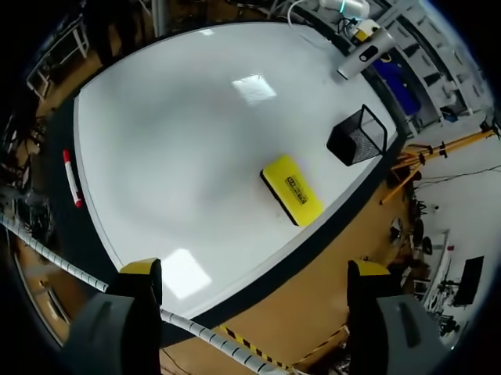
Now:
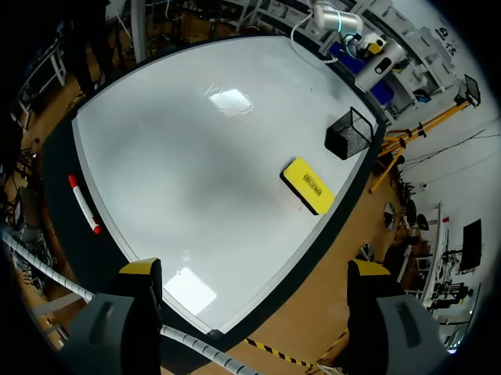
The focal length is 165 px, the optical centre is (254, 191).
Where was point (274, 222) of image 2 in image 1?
[243, 225]
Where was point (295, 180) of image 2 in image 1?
[276, 181]
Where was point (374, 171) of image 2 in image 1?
[388, 182]
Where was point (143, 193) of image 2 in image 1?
[119, 174]
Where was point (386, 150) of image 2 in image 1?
[404, 163]
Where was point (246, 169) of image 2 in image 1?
[223, 162]
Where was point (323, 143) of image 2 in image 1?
[326, 143]
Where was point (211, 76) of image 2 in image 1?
[210, 59]
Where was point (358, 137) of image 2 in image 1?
[366, 142]
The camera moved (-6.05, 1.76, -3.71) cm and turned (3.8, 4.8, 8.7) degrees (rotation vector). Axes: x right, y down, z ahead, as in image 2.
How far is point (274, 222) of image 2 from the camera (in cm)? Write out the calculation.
In image 1: (243, 225)
Lens distortion: small
Without the rotation = (243, 225) rotated by (-3.8, -4.8, -8.7) degrees = (235, 239)
Parallax in x = 235 - 274 = -39 px
Pixels from centre = 235 - 254 = -19 px
Depth = (focal length * move right - pixels from centre * move ahead) / parallax = (165 * (-6.05) - (-19) * (-3.71)) / (-39) = (-998.25 - 70.49) / (-39) = -1068.74 / (-39) = 27.4 cm
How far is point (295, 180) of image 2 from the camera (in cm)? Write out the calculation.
In image 1: (276, 181)
Lens distortion: small
Without the rotation = (276, 181) rotated by (-3.8, -4.8, -8.7) degrees = (261, 190)
Parallax in x = 261 - 295 = -34 px
Pixels from centre = 261 - 254 = 7 px
Depth = (focal length * move right - pixels from centre * move ahead) / parallax = (165 * (-6.05) - 7 * (-3.71)) / (-34) = (-998.25 - (-25.97)) / (-34) = -972.28 / (-34) = 28.6 cm
